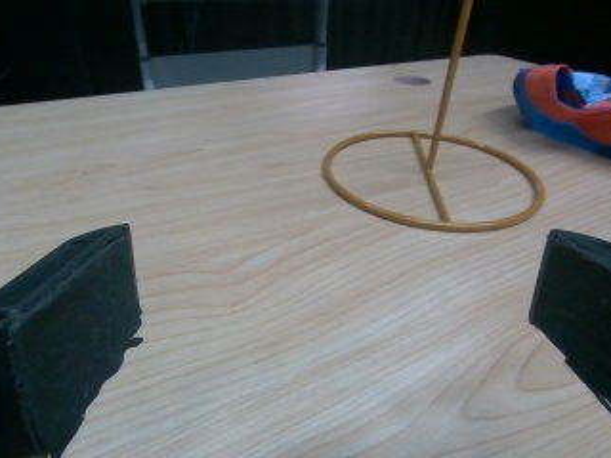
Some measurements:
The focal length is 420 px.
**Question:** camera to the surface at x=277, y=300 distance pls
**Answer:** 20.2 centimeters.

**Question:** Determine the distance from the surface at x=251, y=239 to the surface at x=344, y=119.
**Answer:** 22.3 centimeters.

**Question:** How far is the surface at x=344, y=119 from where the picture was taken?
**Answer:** 42.0 centimeters.

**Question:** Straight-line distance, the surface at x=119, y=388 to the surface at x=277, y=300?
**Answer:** 7.8 centimeters.

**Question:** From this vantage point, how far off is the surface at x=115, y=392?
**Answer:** 15.7 centimeters.

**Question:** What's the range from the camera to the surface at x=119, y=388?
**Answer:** 15.8 centimeters.

